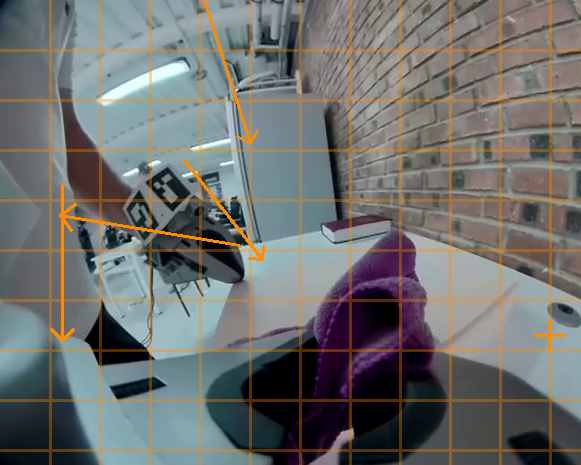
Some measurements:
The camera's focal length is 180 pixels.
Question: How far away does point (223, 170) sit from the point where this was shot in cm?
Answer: 442

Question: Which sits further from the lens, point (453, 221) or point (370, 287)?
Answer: point (453, 221)

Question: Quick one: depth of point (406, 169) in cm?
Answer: 49

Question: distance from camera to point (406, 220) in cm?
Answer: 54

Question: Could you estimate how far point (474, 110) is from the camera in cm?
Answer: 21

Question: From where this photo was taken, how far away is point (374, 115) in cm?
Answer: 60

